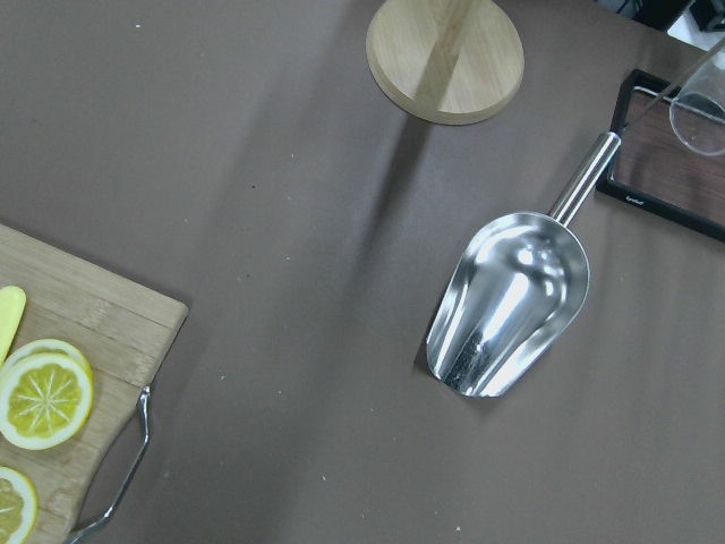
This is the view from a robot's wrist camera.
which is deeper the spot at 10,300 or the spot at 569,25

spot at 569,25

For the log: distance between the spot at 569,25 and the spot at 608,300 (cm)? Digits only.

28.3

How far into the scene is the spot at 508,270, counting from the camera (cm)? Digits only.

40.9

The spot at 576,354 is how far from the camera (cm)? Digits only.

42.5

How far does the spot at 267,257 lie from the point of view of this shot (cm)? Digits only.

41.6

